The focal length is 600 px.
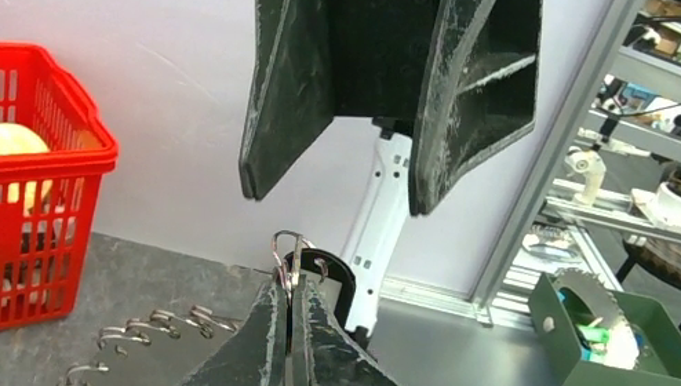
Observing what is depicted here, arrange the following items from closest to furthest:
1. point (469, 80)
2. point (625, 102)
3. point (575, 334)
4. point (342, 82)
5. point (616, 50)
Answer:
1. point (469, 80)
2. point (342, 82)
3. point (616, 50)
4. point (575, 334)
5. point (625, 102)

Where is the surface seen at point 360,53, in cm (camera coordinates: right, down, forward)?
(0.7, -5.2, 22.5)

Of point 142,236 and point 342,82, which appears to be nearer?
point 342,82

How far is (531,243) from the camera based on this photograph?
3.810ft

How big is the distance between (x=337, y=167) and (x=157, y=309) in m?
0.312

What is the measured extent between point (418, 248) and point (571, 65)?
33.0cm

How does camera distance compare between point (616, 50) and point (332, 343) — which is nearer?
point (332, 343)

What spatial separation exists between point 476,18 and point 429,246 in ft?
2.491

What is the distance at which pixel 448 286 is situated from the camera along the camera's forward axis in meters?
0.941

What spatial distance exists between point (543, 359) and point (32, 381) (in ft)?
2.221

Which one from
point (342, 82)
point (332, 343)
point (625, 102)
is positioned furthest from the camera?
point (625, 102)

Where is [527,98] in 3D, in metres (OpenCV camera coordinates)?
(0.063, -0.032, 0.209)

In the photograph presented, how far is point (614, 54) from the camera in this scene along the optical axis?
0.761m

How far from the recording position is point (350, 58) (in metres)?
0.227

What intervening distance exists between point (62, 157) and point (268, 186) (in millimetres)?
439

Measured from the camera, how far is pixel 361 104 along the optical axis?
0.763 ft

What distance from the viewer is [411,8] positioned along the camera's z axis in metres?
0.214

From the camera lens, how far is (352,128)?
0.821 m

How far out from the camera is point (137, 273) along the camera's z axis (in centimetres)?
79.6

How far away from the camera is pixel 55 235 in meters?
0.624

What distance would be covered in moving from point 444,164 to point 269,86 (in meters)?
0.057

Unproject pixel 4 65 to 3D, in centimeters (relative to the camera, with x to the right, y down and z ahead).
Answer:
(-43.9, -16.7, 75.2)

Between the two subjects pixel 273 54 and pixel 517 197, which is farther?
pixel 517 197
